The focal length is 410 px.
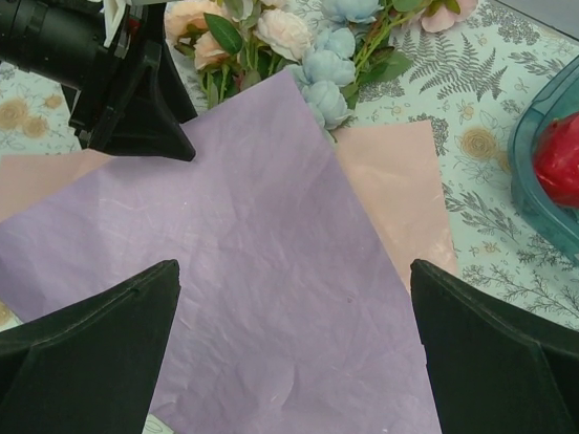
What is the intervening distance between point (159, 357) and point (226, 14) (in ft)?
1.410

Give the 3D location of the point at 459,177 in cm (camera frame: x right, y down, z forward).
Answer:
(18.5, -4.3, 44.1)

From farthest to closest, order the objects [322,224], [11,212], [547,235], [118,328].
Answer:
[11,212]
[547,235]
[322,224]
[118,328]

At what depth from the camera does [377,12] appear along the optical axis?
0.446 metres

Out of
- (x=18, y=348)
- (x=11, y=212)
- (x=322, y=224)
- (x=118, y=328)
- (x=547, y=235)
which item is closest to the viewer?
(x=18, y=348)

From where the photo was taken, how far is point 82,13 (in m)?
0.268

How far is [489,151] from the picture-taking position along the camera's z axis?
447mm

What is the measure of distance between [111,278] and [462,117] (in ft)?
1.326

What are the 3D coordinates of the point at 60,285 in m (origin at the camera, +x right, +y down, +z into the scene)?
(-0.209, 0.063, 0.377)

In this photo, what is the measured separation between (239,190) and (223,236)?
44mm

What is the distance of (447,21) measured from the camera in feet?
1.594

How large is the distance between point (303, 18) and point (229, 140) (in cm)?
23.9

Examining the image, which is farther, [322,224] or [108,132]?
[322,224]

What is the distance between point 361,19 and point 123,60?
26.8 cm

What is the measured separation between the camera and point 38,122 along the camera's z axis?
50.7 cm

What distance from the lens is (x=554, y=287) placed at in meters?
0.399

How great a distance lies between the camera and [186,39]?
484 mm

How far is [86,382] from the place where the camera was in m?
0.085

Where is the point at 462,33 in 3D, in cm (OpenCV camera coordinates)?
(21.1, -22.5, 49.6)

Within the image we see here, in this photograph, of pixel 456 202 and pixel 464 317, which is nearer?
pixel 464 317

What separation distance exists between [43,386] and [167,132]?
28.0 cm

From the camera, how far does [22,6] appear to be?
0.833ft

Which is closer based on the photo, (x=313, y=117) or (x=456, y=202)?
(x=313, y=117)
